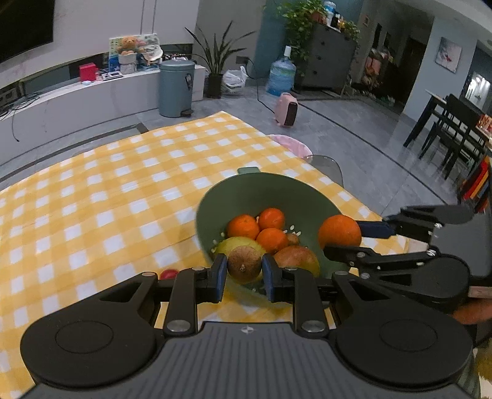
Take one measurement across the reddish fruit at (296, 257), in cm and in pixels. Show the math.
Real size ≈ 5.6 cm
Opposite edges: (276, 252), (319, 264)
Size in the image = √((319 - 276)² + (264 - 252)²) = 45 px
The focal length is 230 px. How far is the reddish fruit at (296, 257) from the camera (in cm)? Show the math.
Depth = focal length × real size / size in the image = 230 × 5.6 / 45 = 28.6 cm
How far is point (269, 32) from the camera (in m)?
2.003
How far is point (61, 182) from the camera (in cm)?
35.7
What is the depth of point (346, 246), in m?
0.194
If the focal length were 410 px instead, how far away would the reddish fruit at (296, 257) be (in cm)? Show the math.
Depth = focal length × real size / size in the image = 410 × 5.6 / 45 = 51.0 cm
